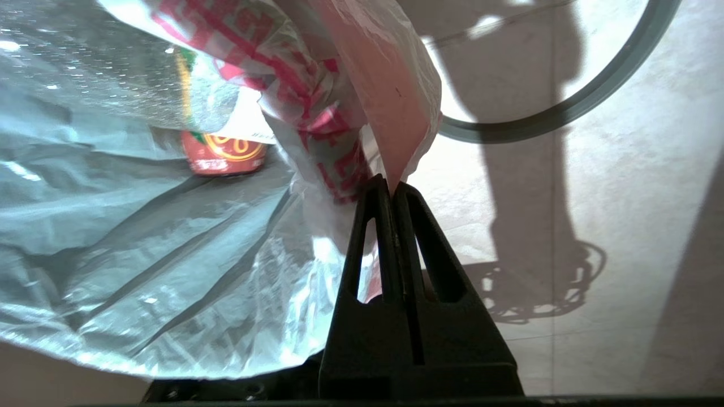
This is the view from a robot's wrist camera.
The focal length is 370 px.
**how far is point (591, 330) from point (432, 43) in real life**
Approx. 62.8 cm.

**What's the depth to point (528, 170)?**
Approx. 44.5 cm.

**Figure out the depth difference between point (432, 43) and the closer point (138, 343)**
Approx. 14.7 cm.

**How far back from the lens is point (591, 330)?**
Approx. 68.1 cm.

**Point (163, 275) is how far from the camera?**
Approx. 22.0 cm.

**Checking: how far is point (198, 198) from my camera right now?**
Approx. 25.4 cm.

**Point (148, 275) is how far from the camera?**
Approx. 21.9 cm.

